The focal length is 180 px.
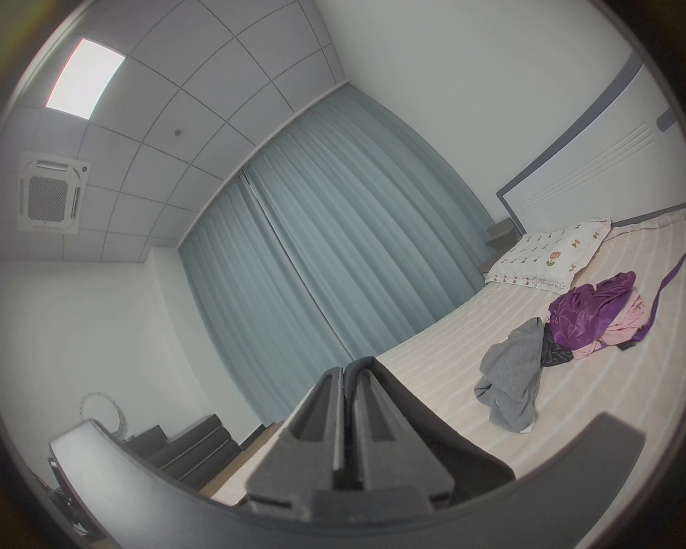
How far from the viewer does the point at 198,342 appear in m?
1.893

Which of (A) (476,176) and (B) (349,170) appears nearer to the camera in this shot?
(A) (476,176)

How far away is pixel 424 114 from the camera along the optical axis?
3.647 feet

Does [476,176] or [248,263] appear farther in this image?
[248,263]

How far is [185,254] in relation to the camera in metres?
2.254

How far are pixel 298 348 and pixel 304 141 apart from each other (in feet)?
7.052

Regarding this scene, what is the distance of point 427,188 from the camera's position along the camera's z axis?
4.633ft

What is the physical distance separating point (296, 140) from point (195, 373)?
9.447 feet

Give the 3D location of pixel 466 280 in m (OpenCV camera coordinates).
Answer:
(1.012, 0.040, 1.337)

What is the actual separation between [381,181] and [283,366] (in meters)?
2.030

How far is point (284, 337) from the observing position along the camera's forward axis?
1756 mm

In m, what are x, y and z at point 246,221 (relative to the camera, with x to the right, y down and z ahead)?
(-1.066, -0.593, 1.884)

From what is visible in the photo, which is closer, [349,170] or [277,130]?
[349,170]

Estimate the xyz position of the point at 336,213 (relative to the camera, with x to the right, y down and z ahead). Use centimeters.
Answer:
(-4.9, -55.3, 161.0)

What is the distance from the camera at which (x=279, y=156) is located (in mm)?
1787

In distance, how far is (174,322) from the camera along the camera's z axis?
5.715ft

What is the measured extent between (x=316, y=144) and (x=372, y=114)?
66.4 centimetres

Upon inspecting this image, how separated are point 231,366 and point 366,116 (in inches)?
128.51

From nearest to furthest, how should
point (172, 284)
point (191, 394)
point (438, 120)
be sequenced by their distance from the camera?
point (438, 120) < point (191, 394) < point (172, 284)

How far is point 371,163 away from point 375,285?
110.5cm

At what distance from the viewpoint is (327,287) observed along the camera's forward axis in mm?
1633

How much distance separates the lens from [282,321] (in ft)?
5.776

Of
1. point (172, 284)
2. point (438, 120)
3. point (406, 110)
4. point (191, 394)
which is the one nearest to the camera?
point (438, 120)
